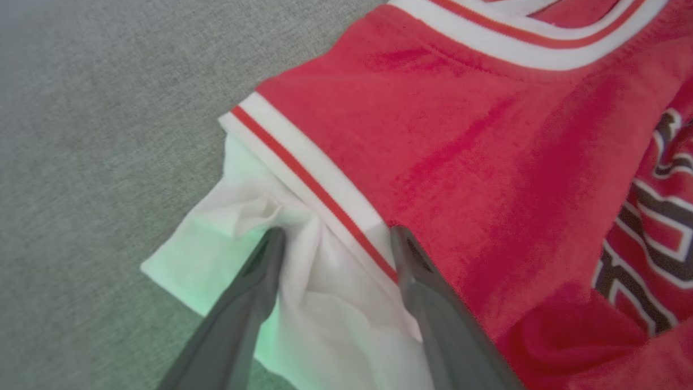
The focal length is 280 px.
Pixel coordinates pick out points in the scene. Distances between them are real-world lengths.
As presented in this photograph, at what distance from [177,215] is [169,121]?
0.042m

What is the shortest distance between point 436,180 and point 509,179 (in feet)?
0.097

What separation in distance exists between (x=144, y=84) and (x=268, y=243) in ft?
0.332

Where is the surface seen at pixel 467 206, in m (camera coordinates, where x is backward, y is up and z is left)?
(-0.112, -0.004, -0.049)

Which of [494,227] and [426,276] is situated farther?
[494,227]

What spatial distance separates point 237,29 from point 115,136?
75 millimetres

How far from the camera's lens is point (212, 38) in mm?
128

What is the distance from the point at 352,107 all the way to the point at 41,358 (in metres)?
0.165

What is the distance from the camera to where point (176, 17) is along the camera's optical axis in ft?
0.424

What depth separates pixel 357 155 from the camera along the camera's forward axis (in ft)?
0.357

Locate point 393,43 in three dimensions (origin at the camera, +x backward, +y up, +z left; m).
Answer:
(-0.117, 0.065, -0.020)

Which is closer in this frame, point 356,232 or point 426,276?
point 426,276

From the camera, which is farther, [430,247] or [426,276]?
[430,247]

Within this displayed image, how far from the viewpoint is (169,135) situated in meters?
0.119

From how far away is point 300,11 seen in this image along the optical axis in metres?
0.132

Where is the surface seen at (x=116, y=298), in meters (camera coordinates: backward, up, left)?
(-0.109, -0.042, 0.093)

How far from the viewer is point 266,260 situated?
0.083 m

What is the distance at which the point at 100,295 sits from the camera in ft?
0.359

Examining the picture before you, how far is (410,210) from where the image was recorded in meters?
0.109

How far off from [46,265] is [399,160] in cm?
15.4

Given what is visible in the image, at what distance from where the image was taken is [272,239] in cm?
9.1
